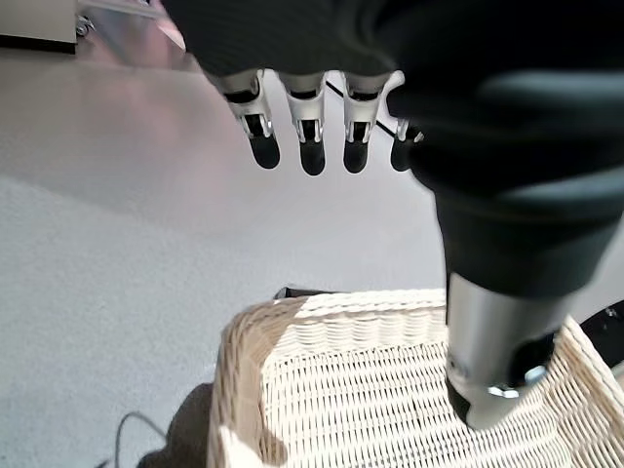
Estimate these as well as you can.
Q: What's the depth of the spot at pixel <371, 72> in this frame? [metres]
A: 0.076 m.
Q: Depth of the spot at pixel <335, 373> from the viewer? [metres]
A: 0.314 m.
Q: Give me the range from the camera to the spot at pixel <218, 424>. [metres]
A: 0.222 m.
